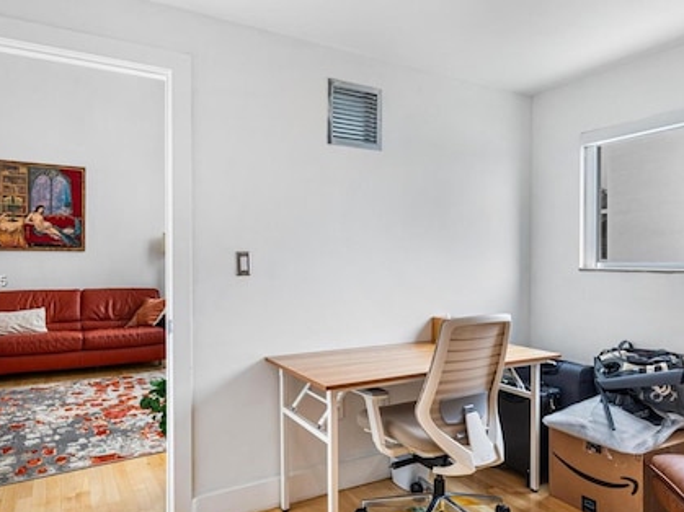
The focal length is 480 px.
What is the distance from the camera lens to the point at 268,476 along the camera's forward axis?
2.39 metres

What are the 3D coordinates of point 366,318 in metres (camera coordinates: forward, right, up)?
(2.76, 0.14, -0.36)

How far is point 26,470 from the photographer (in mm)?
2683

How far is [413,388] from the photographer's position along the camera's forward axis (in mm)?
2804

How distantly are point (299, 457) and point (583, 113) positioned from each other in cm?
272

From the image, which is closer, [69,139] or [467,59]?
[467,59]

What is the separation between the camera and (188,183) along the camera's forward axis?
222 cm

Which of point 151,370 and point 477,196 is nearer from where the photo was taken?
point 477,196

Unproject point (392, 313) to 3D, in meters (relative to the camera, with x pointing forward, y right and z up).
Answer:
(2.85, 0.29, -0.35)

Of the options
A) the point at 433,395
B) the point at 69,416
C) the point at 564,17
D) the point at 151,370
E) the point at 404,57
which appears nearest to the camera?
the point at 433,395

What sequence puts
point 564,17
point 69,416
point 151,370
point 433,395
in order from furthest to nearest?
point 151,370, point 69,416, point 564,17, point 433,395

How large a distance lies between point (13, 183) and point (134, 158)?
55.0 inches

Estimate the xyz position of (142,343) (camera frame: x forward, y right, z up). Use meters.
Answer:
(5.30, -2.26, -0.99)

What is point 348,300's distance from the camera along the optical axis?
8.86 ft

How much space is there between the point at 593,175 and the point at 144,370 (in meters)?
4.76

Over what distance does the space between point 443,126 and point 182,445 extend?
2.37m

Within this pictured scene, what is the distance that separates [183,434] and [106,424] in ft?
5.64

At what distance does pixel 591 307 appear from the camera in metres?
3.12

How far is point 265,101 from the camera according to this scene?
97.0 inches

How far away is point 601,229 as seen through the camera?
316 cm

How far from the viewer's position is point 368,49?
2719 mm

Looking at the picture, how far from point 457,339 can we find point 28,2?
2161 millimetres

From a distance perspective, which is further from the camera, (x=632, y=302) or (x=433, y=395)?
(x=632, y=302)
